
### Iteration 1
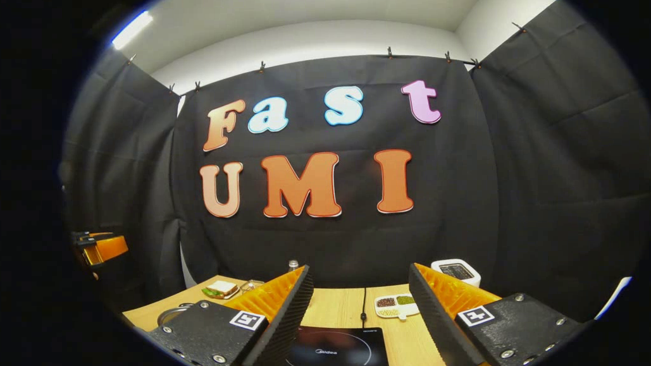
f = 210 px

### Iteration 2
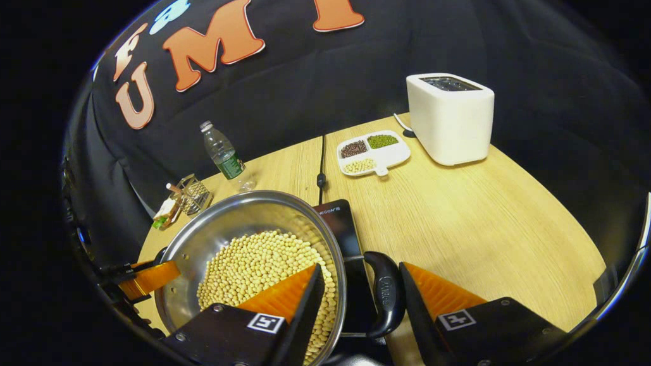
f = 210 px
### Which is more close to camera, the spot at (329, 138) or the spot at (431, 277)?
the spot at (431, 277)

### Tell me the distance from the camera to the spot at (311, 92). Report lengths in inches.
22.4 inches

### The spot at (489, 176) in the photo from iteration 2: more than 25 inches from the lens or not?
no

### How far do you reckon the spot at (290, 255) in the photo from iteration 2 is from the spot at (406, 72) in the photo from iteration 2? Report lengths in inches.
25.6 inches

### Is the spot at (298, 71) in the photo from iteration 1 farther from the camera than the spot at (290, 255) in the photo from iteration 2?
yes

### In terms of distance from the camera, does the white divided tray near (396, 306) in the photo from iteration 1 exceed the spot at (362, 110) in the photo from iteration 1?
no

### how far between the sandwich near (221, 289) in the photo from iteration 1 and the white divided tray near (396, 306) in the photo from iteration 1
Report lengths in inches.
26.1 inches

